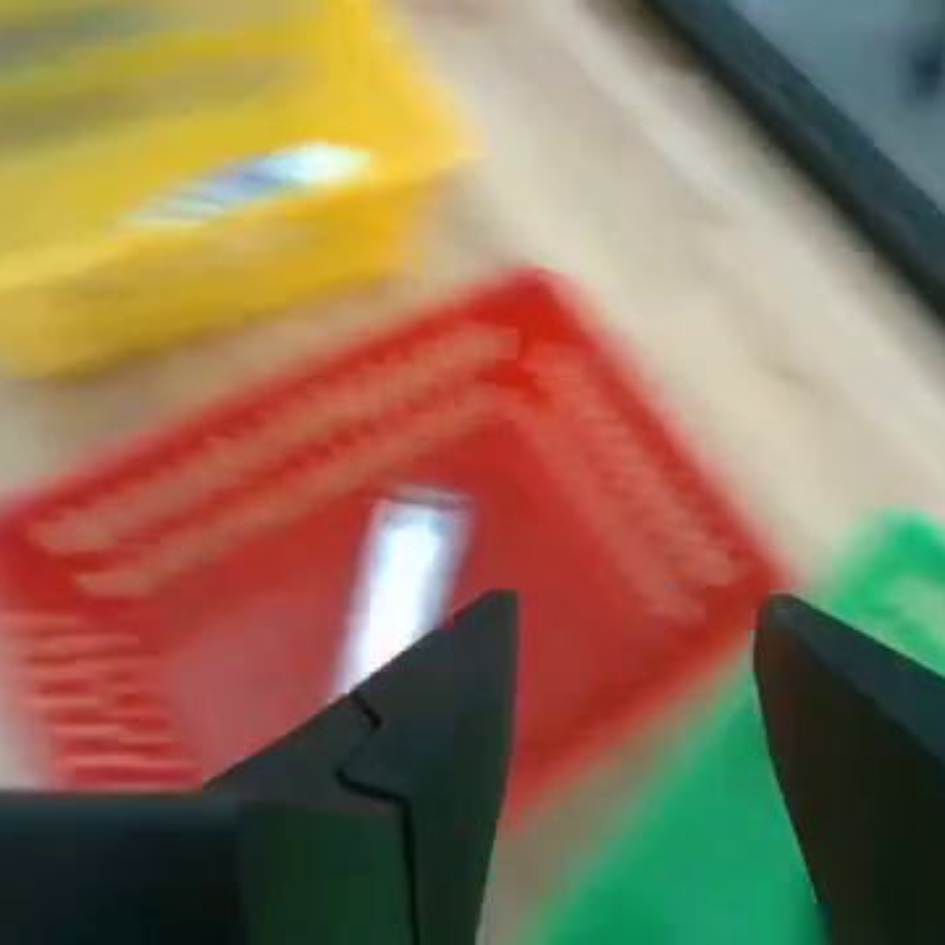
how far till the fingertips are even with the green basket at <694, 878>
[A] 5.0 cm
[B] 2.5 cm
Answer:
A
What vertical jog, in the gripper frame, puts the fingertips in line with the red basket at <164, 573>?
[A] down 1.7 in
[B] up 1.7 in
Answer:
A
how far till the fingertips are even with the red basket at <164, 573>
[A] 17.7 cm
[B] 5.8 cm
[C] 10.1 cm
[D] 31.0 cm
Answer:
C
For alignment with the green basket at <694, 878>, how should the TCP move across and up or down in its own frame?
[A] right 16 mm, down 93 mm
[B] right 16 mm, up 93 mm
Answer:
A
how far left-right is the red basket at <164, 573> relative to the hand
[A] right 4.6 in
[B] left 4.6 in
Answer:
B
